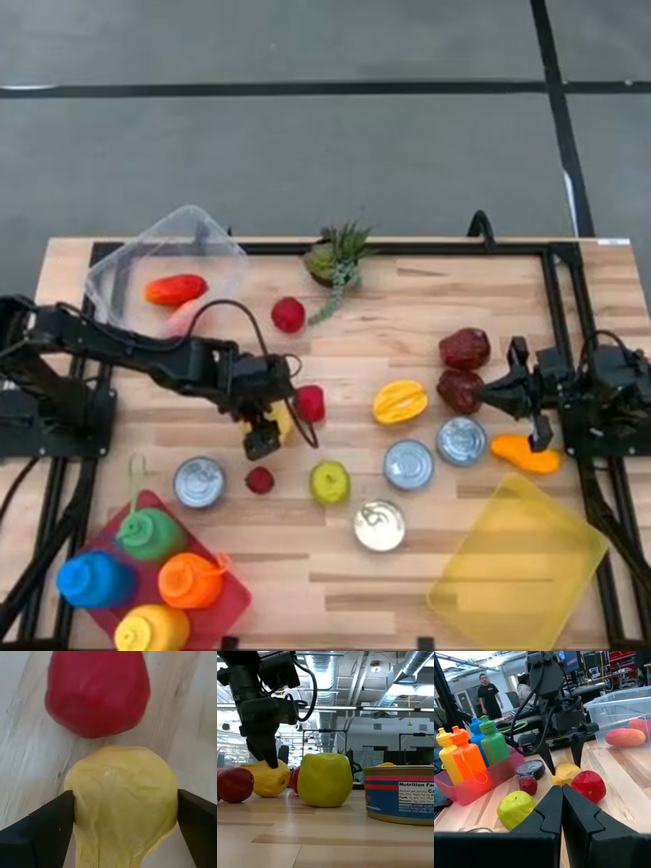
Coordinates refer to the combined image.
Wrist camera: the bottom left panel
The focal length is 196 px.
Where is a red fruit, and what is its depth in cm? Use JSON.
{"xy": [96, 690], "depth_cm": 9.8}
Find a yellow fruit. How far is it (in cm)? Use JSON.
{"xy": [123, 801], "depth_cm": 9.3}
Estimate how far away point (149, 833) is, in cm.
9.4
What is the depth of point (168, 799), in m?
0.10
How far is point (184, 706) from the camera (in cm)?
16.1
